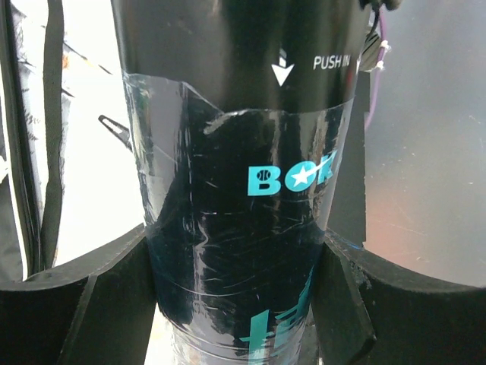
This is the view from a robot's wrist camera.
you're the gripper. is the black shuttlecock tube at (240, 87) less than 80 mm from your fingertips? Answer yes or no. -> no
